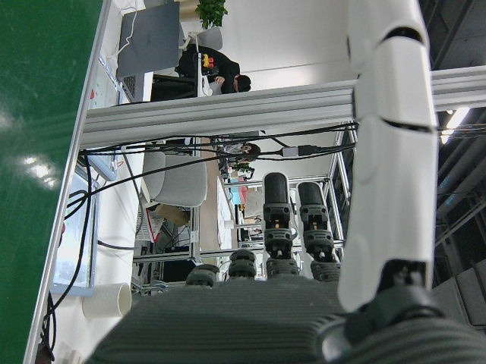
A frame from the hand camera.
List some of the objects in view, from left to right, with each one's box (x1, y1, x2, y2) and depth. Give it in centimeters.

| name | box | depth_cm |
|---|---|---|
| white cardboard tube | [82, 283, 131, 318] | 85.2 |
| laptop | [116, 2, 180, 102] | 122.5 |
| gray chair | [143, 152, 207, 207] | 191.2 |

